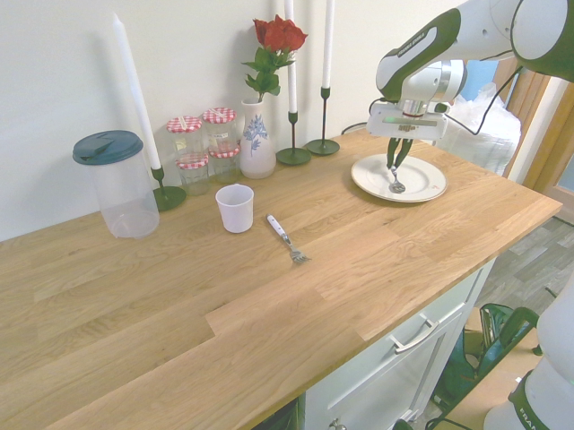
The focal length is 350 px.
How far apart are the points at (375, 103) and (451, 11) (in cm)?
32.8
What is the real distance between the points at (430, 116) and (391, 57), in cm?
22.9
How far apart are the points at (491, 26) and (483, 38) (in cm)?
2.0
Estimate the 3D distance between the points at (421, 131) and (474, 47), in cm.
36.7
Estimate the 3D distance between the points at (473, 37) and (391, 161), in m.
0.45
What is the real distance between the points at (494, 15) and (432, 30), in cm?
10.4
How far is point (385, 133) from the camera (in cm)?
89.3
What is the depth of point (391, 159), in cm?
94.6
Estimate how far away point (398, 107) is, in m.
0.85
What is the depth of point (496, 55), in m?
0.53
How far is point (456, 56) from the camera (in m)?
0.56
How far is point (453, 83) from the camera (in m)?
0.70
